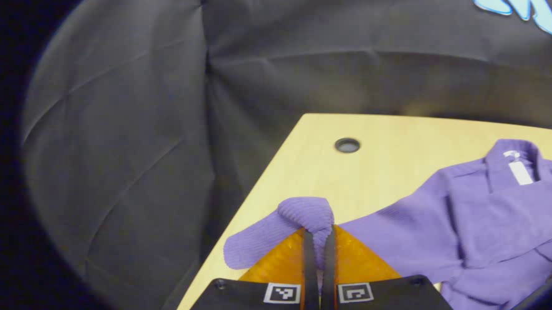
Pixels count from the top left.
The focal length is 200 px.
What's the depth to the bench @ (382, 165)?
13.8 inches.
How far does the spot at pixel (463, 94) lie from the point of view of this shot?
13.6 inches.
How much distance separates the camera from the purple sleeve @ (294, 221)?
6.4 inches.
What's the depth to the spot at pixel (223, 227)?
41.4 inches.
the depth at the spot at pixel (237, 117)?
33.6 inches.
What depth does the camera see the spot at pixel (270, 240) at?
6.3 inches.
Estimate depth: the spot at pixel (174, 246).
29.9 inches.
